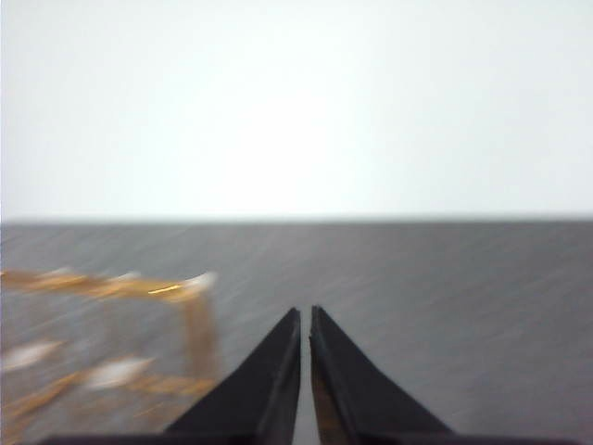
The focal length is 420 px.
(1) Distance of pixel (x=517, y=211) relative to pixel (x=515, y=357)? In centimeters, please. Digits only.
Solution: 34.5
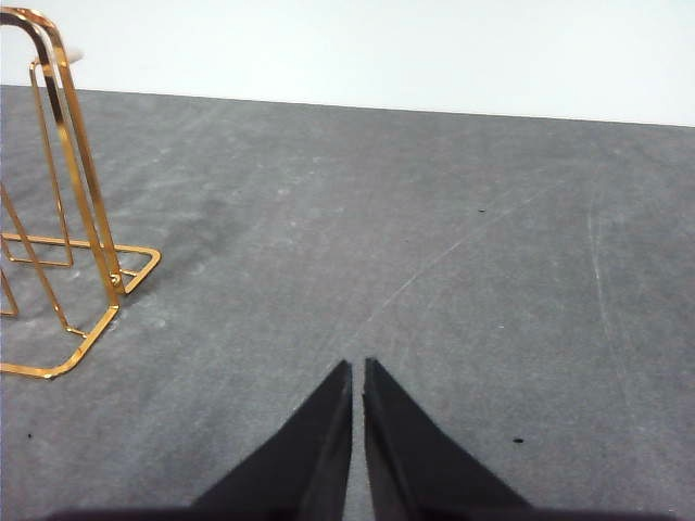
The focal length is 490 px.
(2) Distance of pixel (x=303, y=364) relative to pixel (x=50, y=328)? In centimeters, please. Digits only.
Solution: 15.9
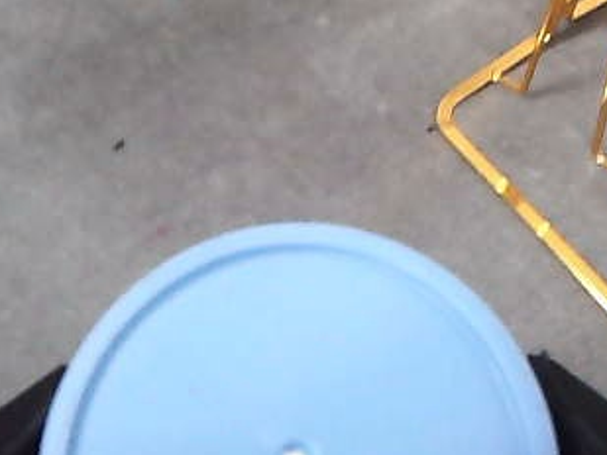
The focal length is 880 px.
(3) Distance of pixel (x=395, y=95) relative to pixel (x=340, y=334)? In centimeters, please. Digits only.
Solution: 25.7
